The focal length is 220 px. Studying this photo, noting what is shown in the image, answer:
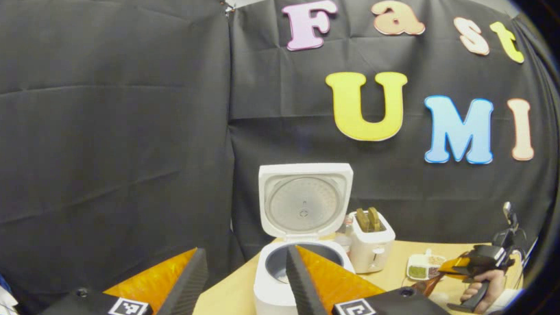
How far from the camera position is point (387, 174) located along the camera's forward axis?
2.985 feet

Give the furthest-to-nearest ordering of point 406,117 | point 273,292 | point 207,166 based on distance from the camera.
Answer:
point 207,166 → point 406,117 → point 273,292

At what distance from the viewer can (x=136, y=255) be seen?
662mm

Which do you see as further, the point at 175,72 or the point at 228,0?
the point at 228,0

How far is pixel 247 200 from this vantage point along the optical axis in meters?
1.201

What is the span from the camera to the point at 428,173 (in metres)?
0.825

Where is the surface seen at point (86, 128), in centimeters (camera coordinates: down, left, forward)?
(-11.3, 63.8, 51.3)

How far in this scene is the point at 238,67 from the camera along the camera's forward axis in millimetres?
1177

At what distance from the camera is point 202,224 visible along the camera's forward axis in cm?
99.1

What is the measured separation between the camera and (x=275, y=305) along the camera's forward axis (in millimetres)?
339

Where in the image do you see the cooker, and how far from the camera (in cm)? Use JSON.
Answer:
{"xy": [284, 291], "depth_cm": 37.9}

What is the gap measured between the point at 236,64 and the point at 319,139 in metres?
0.706

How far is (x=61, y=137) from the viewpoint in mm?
426

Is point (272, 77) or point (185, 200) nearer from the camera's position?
point (185, 200)

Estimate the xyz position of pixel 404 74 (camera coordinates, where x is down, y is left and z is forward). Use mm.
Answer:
(-418, -583, 812)

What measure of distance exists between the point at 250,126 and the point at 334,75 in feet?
1.733

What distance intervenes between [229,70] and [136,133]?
729 mm

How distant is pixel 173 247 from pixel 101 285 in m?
0.414
